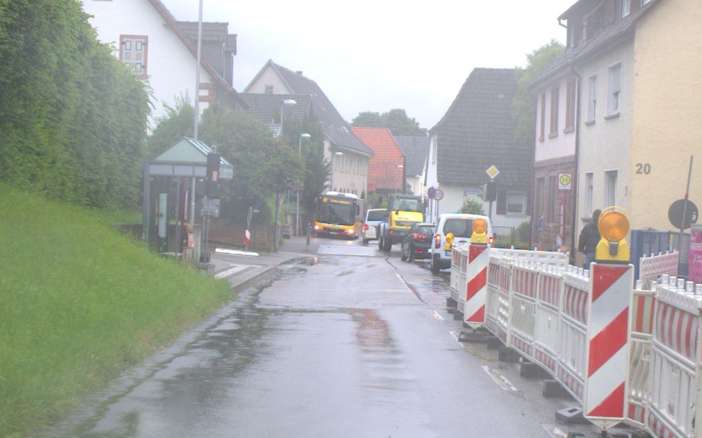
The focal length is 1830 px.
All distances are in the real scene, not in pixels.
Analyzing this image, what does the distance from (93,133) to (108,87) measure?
1.24 meters

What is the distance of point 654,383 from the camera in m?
12.1

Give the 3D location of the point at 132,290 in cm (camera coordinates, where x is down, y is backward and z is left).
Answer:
(99, -2545, 304)

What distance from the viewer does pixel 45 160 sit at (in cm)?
3502

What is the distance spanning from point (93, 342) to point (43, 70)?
1597 cm

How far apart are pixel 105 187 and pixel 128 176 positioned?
2419mm

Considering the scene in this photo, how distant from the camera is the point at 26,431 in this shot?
1208cm

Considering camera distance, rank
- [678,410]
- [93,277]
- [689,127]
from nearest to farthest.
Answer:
1. [678,410]
2. [93,277]
3. [689,127]

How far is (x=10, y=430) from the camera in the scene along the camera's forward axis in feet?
39.2

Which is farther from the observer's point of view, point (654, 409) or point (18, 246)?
point (18, 246)

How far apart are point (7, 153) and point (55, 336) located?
15.3 m

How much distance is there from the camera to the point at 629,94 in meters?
51.1

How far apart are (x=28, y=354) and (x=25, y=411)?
291 cm

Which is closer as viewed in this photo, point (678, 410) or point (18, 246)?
point (678, 410)

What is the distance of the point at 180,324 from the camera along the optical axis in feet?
74.8

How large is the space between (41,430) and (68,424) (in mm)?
1066

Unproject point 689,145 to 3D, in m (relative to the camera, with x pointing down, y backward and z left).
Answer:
(-1.87, -46.68, -8.66)

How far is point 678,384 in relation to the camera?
38.2 feet

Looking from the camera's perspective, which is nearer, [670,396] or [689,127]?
[670,396]

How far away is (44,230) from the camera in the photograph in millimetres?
26261

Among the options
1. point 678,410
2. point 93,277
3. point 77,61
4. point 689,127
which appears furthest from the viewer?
point 689,127

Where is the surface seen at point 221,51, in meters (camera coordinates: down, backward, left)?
(-6.68, -73.65, 5.21)

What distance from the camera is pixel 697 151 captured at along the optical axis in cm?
4667
